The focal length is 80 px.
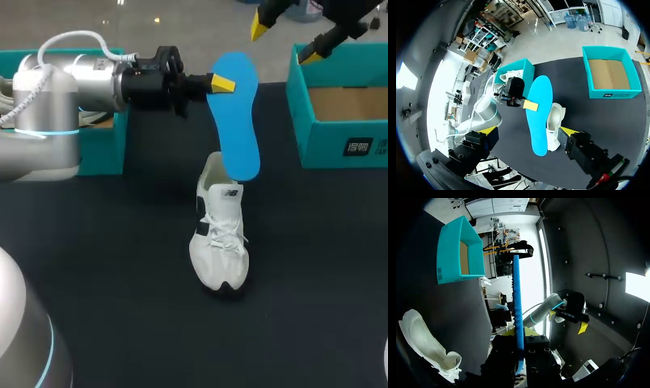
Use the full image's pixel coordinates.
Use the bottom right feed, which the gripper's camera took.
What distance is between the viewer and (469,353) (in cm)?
33.3

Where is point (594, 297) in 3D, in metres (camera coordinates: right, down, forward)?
(2.030, 0.060, 1.716)

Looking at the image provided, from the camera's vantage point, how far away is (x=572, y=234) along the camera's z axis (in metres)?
1.90

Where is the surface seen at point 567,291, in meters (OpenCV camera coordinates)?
(1.843, -0.155, 3.052)

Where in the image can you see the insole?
[517,305]

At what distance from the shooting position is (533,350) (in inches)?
2.69

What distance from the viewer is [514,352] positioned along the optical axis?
6.7 centimetres

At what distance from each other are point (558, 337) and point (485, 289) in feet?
13.72

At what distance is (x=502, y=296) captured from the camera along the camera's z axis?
8.874ft

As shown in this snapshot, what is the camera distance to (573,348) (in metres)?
2.61

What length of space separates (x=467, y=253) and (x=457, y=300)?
1.268ft

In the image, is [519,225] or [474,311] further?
[519,225]

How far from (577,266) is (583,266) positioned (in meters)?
0.28

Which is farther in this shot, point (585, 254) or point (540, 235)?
point (540, 235)

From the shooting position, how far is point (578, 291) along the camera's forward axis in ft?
7.87

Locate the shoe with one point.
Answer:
(423, 344)

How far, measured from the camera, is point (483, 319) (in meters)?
0.74

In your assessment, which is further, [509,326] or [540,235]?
[509,326]

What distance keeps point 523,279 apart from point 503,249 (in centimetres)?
134.7
